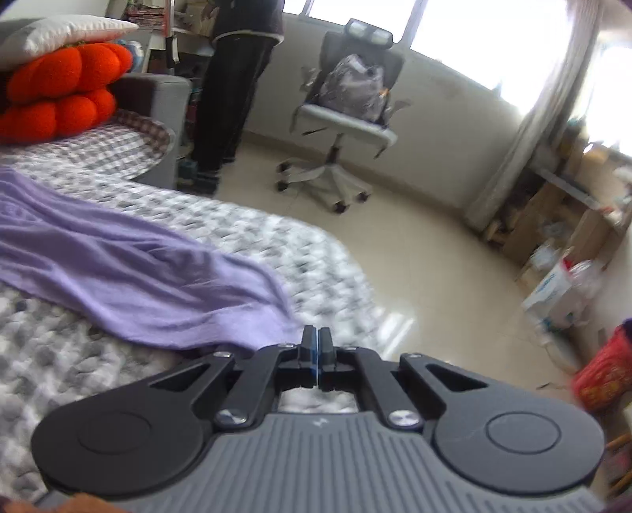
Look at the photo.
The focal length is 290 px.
Find the depth of point [525, 170]. Answer in feet. Roughly is fine. 5 ft, roughly.
how far away is point [456, 130] from point [153, 142]
Answer in feet. Roughly is fine. Around 6 ft, point to point.
For this image, is the camera closer to point [525, 205] or not, when compared with point [310, 86]? Nope
How far off is point [153, 142] from whoever took this picture, in feet? Roughly is fine. Close to 2 ft.
Along the viewing direction, how far away is point [224, 90], in feet? Roughly is fine. Maybe 4 ft.
Looking at this photo, what's the depth of point [456, 130], in feet? Roughly is fine. It's roughly 6 ft from the lens.
How much distance lies between point [310, 86] and point [525, 205], point to point, in feet? Roughly is fine. About 5 ft apart.
